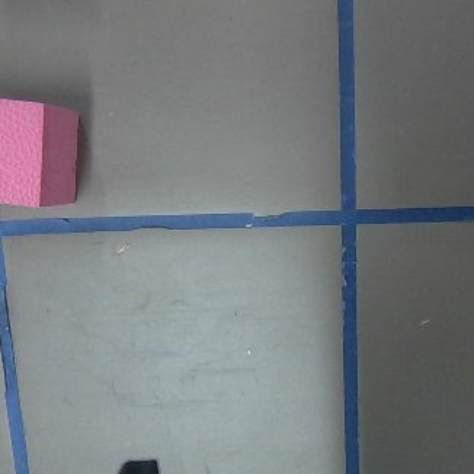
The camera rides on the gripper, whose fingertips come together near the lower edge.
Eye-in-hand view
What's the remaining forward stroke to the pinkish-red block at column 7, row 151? It's 245mm.
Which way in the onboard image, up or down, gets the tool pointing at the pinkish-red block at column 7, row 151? Move up in the image.
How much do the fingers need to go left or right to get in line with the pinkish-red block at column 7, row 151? It comes to 193mm left.
